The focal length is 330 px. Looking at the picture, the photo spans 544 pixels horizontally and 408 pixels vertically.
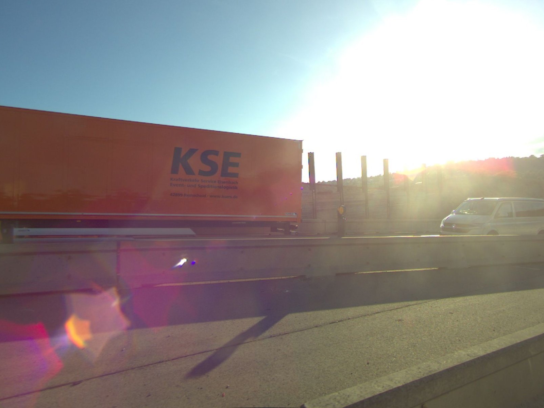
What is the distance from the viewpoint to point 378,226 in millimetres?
20482

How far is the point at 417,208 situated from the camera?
34.7 m

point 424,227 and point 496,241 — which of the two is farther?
point 424,227

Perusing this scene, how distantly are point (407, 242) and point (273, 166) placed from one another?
19.7 ft

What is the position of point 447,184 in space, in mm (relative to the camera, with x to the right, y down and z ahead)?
(19719, -2127, 37875)

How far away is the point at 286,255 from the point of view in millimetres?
7051

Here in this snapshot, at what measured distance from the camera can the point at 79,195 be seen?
33.4 ft

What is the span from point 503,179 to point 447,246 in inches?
1578

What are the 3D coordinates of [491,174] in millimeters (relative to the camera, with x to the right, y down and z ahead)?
(27057, -3535, 41717)

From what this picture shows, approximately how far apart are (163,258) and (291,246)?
2613 millimetres

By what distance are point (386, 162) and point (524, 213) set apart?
19162 mm

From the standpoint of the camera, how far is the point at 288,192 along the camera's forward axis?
1297 cm

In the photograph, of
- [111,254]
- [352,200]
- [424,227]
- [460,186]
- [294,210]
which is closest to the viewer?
[111,254]

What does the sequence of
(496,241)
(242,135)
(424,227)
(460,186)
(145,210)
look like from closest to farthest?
1. (496,241)
2. (145,210)
3. (242,135)
4. (424,227)
5. (460,186)

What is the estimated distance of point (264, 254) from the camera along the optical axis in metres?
6.87

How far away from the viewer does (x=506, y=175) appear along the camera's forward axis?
1724 inches

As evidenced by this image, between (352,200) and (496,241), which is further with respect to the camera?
(352,200)

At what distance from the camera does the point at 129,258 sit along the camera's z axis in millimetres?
5926

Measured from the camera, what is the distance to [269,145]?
41.5 ft

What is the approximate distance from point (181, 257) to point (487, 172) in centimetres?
4618

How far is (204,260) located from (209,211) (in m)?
5.54

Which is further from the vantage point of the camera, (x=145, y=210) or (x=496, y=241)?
(x=145, y=210)

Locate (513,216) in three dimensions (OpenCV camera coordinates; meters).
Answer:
(9.47, 0.49, 13.24)
